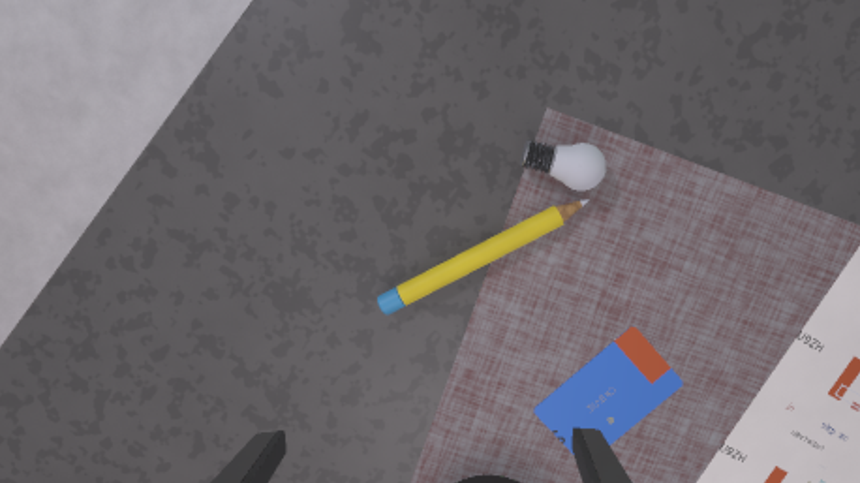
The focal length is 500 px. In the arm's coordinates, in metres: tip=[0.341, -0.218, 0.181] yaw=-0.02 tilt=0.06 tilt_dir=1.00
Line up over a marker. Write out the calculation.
Marker: at (477, 256)
Where the gripper would land: (447, 269)
Gap right in the image ≈ 0.018 m
Gap up in the image ≈ 0.007 m
Image right, in the arm's axes = (cos(yaw), sin(yaw)) = (cos(-0.02), sin(-0.02)) = (1.000, -0.020)
Image up, in the arm's axes = (-sin(yaw), cos(yaw)) = (0.020, 1.000)
Move = gap right · image right + gap up · image up = 0.018 · (1.000, -0.020) + 0.007 · (0.020, 1.000) = (0.018, 0.007) m
Target = tip + move = (0.341, -0.218) + (0.018, 0.007) = (0.359, -0.211) m
Length of the move = √(0.018² + 0.007²) = 0.019 m
Lined up before the move (within 0.02 m)? 0.019 < 0.02, so yes
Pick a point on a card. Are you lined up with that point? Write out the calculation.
Card: at (611, 389)
Where the gripper would land: (447, 269)
Gap right in the image ≈ 0.104 m
Gap up in the image ≈ -0.084 m
Image right, in the arm's axes = (cos(yaw), sin(yaw)) = (cos(-0.02), sin(-0.02)) = (1.000, -0.020)
Image up, in the arm's axes = (-sin(yaw), cos(yaw)) = (0.020, 1.000)
Move = gap right · image right + gap up · image up = 0.104 · (1.000, -0.020) + (-0.084) · (0.020, 1.000) = (0.102, -0.086) m
Target = tip + move = (0.341, -0.218) + (0.102, -0.086) = (0.443, -0.304) m
Length of the move = √(0.102² + (-0.086)²) = 0.133 m
Lined up (within 0.02 m)? 0.133 ≥ 0.02, so no
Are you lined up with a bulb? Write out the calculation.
Bulb: at (566, 162)
Where the gripper would land: (447, 269)
Gap right in the image ≈ 0.067 m
Gap up in the image ≈ 0.061 m
Image right, in the arm's axes = (cos(yaw), sin(yaw)) = (cos(-0.02), sin(-0.02)) = (1.000, -0.020)
Image up, in the arm's axes = (-sin(yaw), cos(yaw)) = (0.020, 1.000)
Move = gap right · image right + gap up · image up = 0.067 · (1.000, -0.020) + 0.061 · (0.020, 1.000) = (0.068, 0.060) m
Target = tip + move = (0.341, -0.218) + (0.068, 0.060) = (0.409, -0.158) m
Length of the move = √(0.068² + 0.060²) = 0.091 m
Lined up (within 0.02 m)? 0.091 ≥ 0.02, so no
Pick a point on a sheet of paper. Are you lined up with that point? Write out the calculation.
Sheet of paper: at (847, 440)
Where the gripper would land: (447, 269)
Gap right in the image ≈ 0.268 m
Gap up in the image ≈ -0.125 m
Image right, in the arm's axes = (cos(yaw), sin(yaw)) = (cos(-0.02), sin(-0.02)) = (1.000, -0.020)
Image up, in the arm's axes = (-sin(yaw), cos(yaw)) = (0.020, 1.000)
Move = gap right · image right + gap up · image up = 0.268 · (1.000, -0.020) + (-0.125) · (0.020, 1.000) = (0.266, -0.130) m
Target = tip + move = (0.341, -0.218) + (0.266, -0.130) = (0.607, -0.348) m
Length of the move = √(0.266² + (-0.130)²) = 0.296 m
Lined up (within 0.02 m)? 0.296 ≥ 0.02, so no
